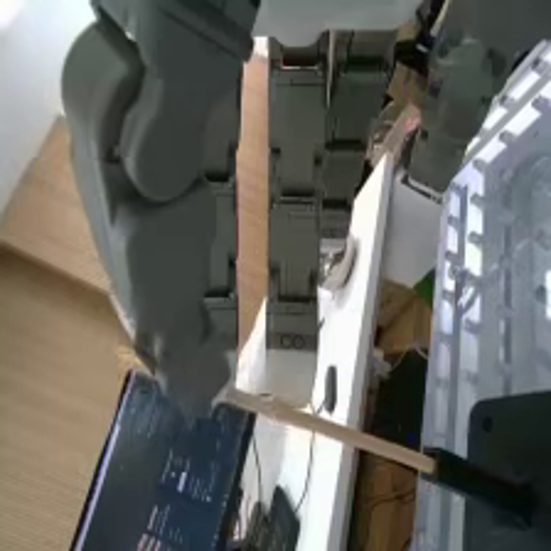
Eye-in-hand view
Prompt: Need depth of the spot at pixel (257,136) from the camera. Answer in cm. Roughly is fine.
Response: The distance from the camera to the spot at pixel (257,136) is 300 centimetres.

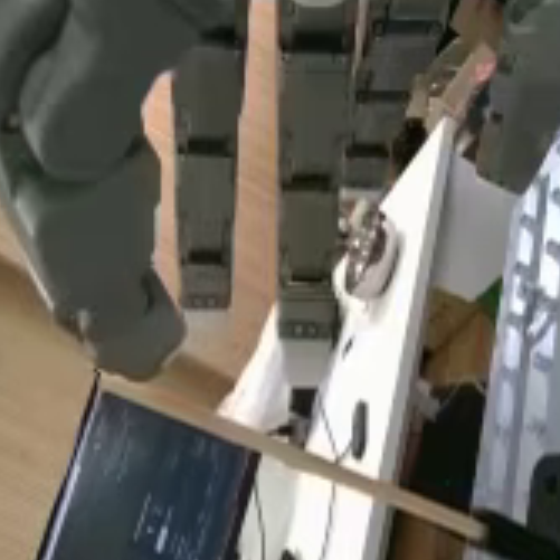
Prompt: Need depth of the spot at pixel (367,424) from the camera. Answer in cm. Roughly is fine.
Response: The distance from the camera to the spot at pixel (367,424) is 59 centimetres.

